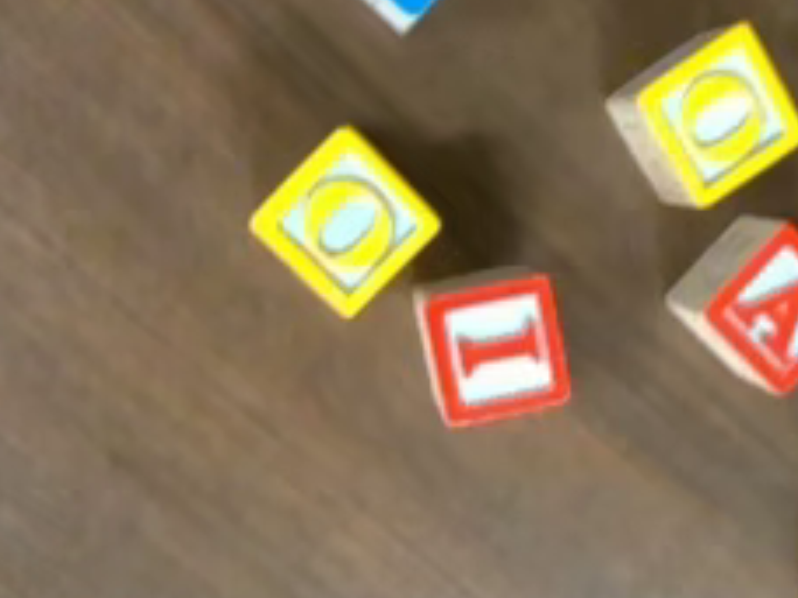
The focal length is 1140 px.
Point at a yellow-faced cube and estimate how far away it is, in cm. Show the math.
Position in the image: (348, 225)
Edge pixels: (295, 173), (394, 272)
Size in the image = sqrt((394 - 295)**2 + (272 - 173)**2) = 140 px
True size ~ 3.0 cm
Depth = focal length * true size / size in the image = 1140 * 3.0 / 140 = 24.4 cm
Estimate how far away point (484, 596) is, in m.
0.307
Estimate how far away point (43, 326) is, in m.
0.272
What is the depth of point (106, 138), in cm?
26.4
